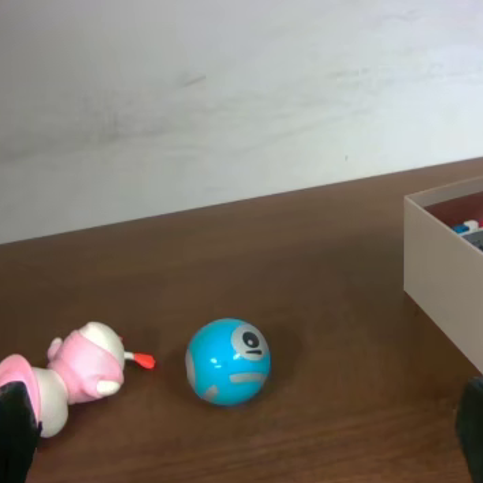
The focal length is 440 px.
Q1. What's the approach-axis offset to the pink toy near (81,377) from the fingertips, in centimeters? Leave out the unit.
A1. 17.5

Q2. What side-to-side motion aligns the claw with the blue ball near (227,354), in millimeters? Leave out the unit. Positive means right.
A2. -15

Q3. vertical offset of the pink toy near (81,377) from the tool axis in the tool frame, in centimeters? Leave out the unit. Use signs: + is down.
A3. 15.4

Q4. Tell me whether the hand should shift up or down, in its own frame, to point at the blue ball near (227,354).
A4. down

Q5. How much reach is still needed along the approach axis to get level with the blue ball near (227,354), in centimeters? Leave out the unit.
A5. 15.7

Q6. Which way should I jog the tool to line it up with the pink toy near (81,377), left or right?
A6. left

